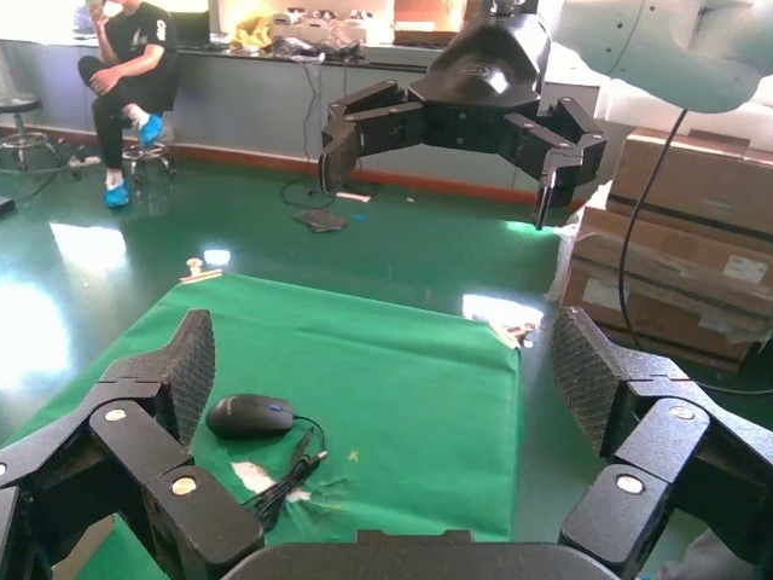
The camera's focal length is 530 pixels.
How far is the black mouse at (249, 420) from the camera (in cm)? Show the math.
Actual span ≈ 5.3 cm
Opposite edges: (249, 394), (249, 438)
Apparent span = 438 − 394 = 44 px
Distance from the camera = focal length × actual span / apparent span = 530 × 5.3 / 44 = 63.8 cm
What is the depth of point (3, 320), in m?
2.15
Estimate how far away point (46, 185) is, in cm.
328.9
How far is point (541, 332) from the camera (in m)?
2.11
